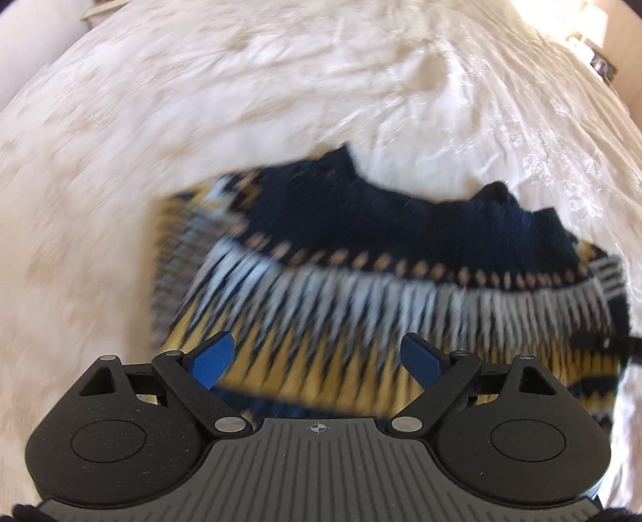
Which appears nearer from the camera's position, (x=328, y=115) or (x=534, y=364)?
(x=534, y=364)

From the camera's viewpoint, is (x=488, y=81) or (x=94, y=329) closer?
(x=94, y=329)

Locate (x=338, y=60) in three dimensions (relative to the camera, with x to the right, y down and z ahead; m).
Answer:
(0.017, -0.267, 0.312)

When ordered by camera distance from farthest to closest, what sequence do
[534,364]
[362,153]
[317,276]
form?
1. [362,153]
2. [317,276]
3. [534,364]

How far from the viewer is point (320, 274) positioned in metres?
0.193

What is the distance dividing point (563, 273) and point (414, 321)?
166mm

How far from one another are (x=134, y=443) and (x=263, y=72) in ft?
1.163

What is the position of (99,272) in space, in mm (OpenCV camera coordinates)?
(-174, 1, 183)

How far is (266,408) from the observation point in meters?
0.157

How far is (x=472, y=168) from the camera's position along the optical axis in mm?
258

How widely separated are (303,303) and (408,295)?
0.068 metres

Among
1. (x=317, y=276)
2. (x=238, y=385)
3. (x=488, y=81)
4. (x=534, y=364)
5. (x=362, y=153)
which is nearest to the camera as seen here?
(x=534, y=364)

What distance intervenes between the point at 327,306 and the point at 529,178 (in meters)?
0.273

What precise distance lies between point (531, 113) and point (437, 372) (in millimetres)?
466

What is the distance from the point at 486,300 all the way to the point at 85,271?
1.010 feet

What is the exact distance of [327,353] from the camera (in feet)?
0.571

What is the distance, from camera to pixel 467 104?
30.5 cm

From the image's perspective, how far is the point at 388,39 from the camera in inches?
14.26

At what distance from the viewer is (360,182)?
0.228 meters

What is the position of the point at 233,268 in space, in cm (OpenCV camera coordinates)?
(-6.0, -0.1, 18.8)

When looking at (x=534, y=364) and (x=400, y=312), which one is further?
(x=400, y=312)

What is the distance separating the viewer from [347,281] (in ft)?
0.628

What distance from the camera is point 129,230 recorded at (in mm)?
198
